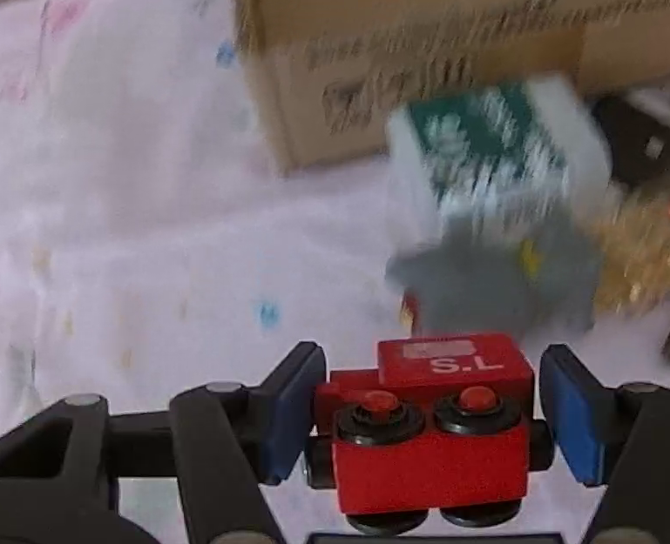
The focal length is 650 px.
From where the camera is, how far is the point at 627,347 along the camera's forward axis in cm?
24.1

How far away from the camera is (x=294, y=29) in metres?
0.346

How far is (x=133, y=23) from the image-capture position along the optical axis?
1.277ft

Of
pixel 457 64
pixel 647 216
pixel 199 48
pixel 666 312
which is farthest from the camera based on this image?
pixel 199 48

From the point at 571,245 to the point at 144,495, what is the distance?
18.5 cm

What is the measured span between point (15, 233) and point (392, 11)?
0.785ft

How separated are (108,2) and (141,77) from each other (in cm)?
9.8

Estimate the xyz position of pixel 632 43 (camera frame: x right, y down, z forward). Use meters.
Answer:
(0.143, -0.111, 0.278)

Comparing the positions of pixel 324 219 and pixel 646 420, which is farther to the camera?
pixel 324 219

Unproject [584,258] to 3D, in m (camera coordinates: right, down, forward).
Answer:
(0.088, -0.004, 0.219)

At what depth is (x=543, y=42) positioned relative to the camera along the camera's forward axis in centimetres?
26.8

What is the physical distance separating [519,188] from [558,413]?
0.469ft

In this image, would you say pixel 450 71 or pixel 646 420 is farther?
pixel 450 71

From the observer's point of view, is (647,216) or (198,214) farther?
(198,214)

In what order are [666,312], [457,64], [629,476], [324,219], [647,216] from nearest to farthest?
[629,476] < [647,216] < [666,312] < [457,64] < [324,219]

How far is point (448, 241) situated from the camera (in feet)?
0.836

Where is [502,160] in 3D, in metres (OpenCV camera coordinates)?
(0.066, -0.044, 0.248)

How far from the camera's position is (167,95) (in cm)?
34.7

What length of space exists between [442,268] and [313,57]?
0.323ft

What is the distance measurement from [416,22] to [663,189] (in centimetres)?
12.0

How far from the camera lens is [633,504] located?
0.066m

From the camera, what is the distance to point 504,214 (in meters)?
0.251

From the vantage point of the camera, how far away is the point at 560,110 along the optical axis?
0.257 m
